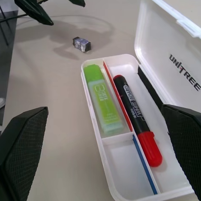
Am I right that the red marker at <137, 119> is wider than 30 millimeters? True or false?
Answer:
False
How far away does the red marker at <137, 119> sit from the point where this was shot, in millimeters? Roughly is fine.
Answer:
186 millimeters
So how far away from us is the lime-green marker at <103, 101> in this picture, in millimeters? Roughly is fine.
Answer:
209 millimeters
